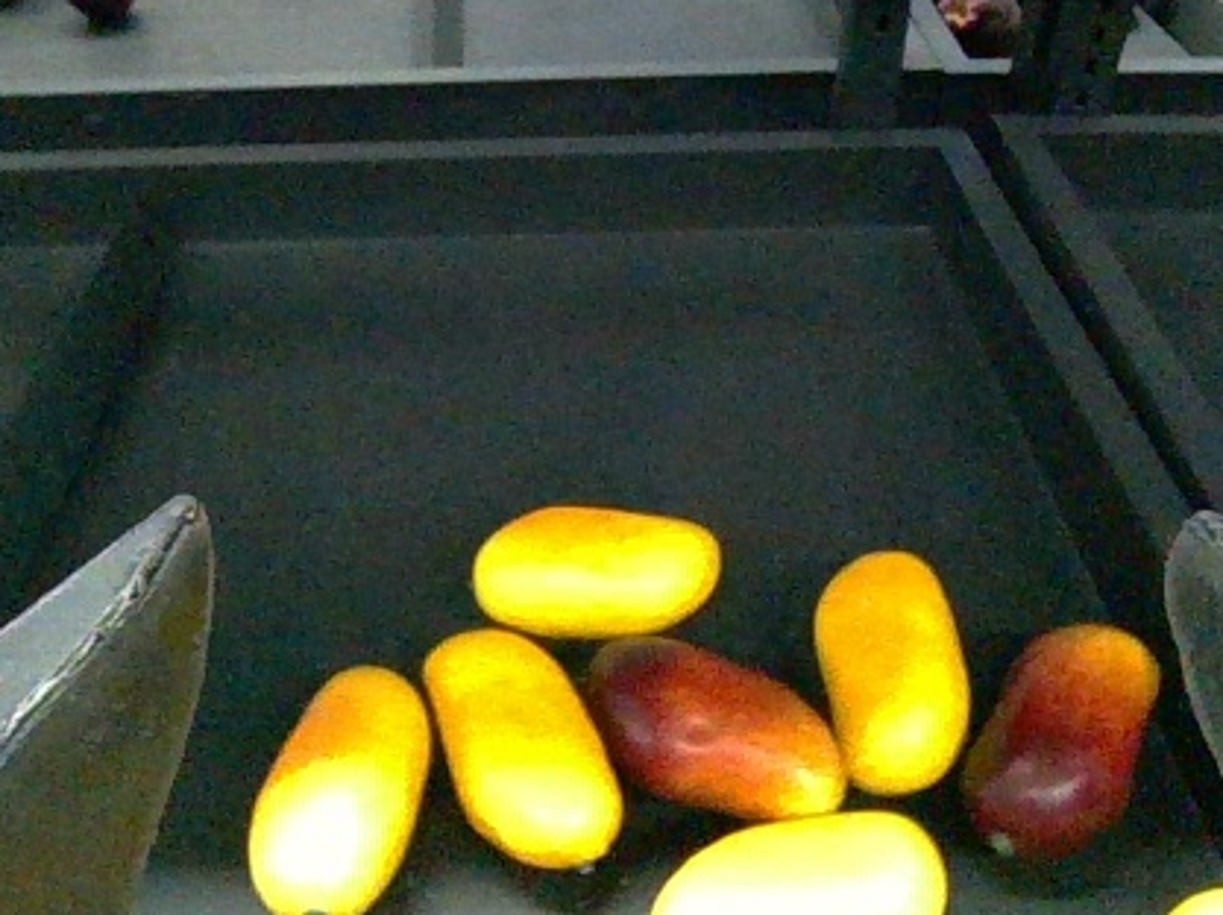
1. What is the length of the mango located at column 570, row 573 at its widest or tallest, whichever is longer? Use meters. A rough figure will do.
0.12 metres
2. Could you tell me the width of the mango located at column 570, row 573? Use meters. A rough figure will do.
0.07 metres
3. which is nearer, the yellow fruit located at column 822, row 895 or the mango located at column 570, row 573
The yellow fruit
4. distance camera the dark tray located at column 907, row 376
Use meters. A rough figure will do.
0.77 metres
